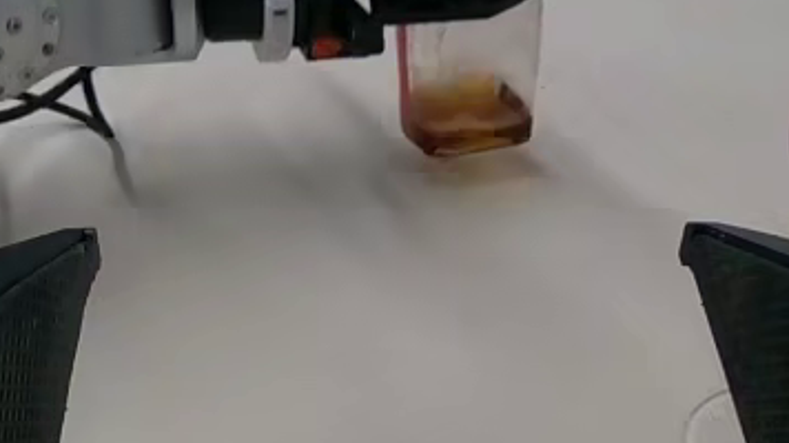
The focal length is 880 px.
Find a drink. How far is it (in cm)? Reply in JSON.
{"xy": [466, 116], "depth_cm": 40.2}
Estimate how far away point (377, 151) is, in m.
0.421
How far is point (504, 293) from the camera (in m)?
0.337
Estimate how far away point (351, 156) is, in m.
0.417
